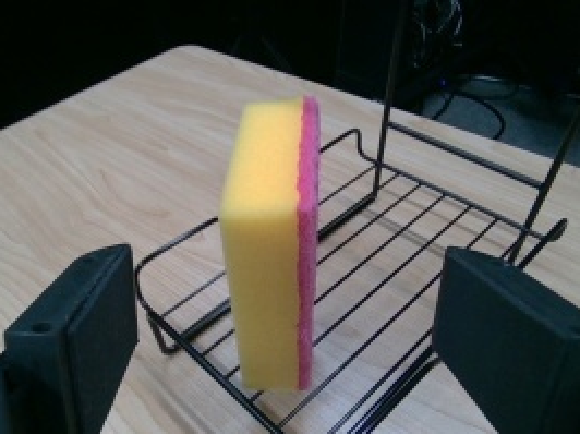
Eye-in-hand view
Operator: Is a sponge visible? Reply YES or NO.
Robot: YES.
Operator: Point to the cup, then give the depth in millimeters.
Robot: I don't see the cup anywhere in the frame.
